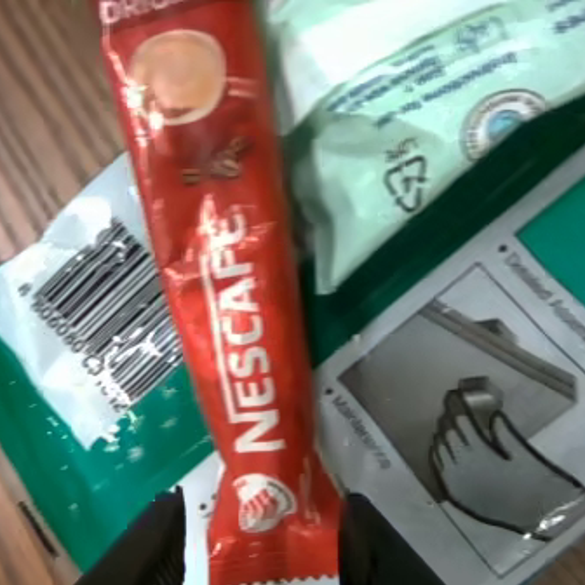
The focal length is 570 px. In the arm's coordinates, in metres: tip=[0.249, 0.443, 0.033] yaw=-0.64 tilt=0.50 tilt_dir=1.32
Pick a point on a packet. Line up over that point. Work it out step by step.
Packet: at (183, 58)
Spot straight below the gripper: (274, 497)
Offset right in the image ≈ -0.014 m
Offset up in the image ≈ 0.079 m
Image right, in the arm's axes = (cos(yaw), sin(yaw)) = (cos(-0.64), sin(-0.64)) = (0.802, -0.597)
Image up, in the arm's axes = (-sin(yaw), cos(yaw)) = (0.597, 0.802)
Move = offset right × image right + offset up × image up = -0.014 × (0.802, -0.597) + 0.079 × (0.597, 0.802) = (0.036, 0.072) m
Goal = tip + move = (0.249, 0.443) + (0.036, 0.072) = (0.285, 0.515) m
Distance to move = √(0.036² + 0.072²) = 0.080 m
Lined up before moving (within 0.02 m)? 0.080 ≥ 0.02, so no
